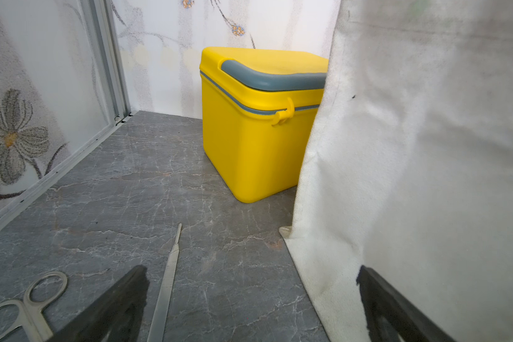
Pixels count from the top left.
How far is the steel scissors at x=22, y=309 displaced sideways from the gripper fingers? No need to be exact.
0.17 meters to the left.
What is the depth gap between the gripper fingertips and the steel scissors at x=22, y=309, along the approach direction only? No need to be exact.
~0.03 meters.
In the eye-in-hand camera, how far vertically is the steel scissors at x=22, y=309 from the gripper's approach line? No need to be exact.
0.08 meters down.
